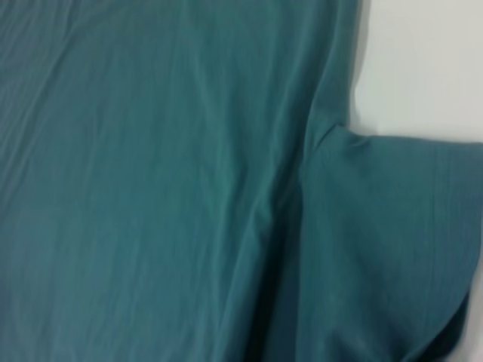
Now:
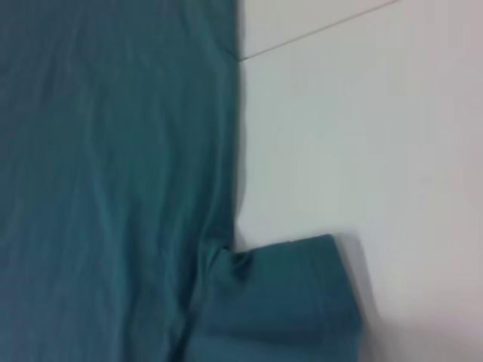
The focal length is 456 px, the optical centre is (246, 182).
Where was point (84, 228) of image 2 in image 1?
[185, 111]
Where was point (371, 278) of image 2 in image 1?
out of view
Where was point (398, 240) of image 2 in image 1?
out of view
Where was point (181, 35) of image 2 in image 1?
out of view
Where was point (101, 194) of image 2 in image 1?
[201, 74]
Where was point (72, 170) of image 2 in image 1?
[168, 54]
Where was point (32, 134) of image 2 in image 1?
[123, 22]
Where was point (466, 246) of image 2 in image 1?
out of view
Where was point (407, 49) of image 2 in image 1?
out of view
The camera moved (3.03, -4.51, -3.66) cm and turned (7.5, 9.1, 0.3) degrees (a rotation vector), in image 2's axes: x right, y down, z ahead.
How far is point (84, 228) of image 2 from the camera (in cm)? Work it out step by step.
In image 1: (185, 111)
Lens distortion: small
With the camera's turn undone = (185, 111) rotated by (-7.5, -9.1, -0.3) degrees = (110, 170)
Shift in y = 170 − 228 = -58 px
Pixels from centre = 170 − 182 = -12 px
Depth = (focal length × move down − pixels from centre × move ahead) ÷ shift = (456 × (-4.51) − (-12) × (-3.66)) ÷ (-58) = (-2056.56 − 43.92) ÷ (-58) = -2100.48 ÷ (-58) = 36.2 cm
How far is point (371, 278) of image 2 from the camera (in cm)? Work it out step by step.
In image 1: out of view, so can't triangulate
Depth ≈ 25.1 cm
